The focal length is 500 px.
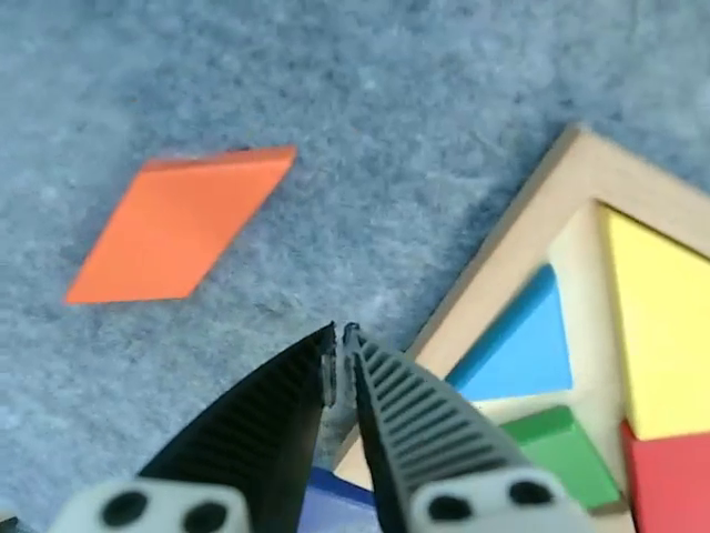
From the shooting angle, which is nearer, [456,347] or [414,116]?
[414,116]

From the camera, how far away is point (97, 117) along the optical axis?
117mm

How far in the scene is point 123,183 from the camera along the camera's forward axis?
0.408 ft

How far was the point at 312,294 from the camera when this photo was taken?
13.5cm

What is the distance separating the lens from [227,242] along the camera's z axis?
0.397ft

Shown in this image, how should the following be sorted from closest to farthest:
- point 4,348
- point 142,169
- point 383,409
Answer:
1. point 383,409
2. point 142,169
3. point 4,348

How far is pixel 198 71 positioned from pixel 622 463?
15.9cm

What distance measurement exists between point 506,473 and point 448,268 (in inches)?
2.28

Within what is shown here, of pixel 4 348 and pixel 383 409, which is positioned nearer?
pixel 383 409

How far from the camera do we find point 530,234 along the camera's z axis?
11.6 centimetres

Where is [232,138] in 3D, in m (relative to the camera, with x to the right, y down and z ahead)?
(-0.029, -0.029, 0.116)

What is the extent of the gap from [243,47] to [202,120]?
0.75 inches

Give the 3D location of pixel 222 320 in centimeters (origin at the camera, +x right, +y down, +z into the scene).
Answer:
(-3.8, 1.6, 14.2)

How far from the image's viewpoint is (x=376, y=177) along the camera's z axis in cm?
11.8

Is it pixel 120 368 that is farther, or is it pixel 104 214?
pixel 120 368

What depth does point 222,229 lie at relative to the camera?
0.119m

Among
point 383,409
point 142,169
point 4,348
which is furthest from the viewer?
point 4,348

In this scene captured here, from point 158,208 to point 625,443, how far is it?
0.141m

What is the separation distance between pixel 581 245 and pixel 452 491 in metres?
0.070

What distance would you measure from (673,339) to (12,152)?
0.168 meters

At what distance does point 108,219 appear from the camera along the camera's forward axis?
0.129 metres

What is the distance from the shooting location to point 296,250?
12.9cm

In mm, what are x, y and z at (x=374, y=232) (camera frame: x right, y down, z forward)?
(4, -8, 124)
